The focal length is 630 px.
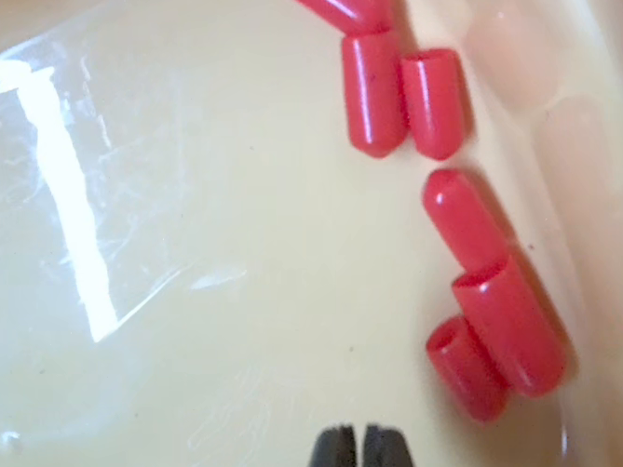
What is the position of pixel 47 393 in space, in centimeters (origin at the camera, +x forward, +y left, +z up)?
(13.8, 5.1, -2.8)

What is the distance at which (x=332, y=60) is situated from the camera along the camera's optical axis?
110 mm

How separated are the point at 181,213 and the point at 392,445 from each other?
0.06m

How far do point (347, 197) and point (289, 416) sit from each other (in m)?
0.04

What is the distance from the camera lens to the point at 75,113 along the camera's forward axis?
118 mm

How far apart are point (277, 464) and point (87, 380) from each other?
4.1 cm

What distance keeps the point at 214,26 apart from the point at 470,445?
9.1 centimetres

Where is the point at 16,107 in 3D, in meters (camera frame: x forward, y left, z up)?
(0.119, 0.053, 0.022)

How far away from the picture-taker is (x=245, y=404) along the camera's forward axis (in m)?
0.13

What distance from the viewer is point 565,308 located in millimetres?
120

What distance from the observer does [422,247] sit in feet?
0.39

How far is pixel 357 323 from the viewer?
0.12m

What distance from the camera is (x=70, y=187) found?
0.404ft

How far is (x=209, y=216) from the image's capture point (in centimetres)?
12.2

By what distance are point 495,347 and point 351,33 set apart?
60 mm

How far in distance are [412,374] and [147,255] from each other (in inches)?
2.18

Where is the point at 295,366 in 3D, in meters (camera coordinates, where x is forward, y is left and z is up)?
(0.130, 0.002, -0.023)

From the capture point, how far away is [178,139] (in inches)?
4.65
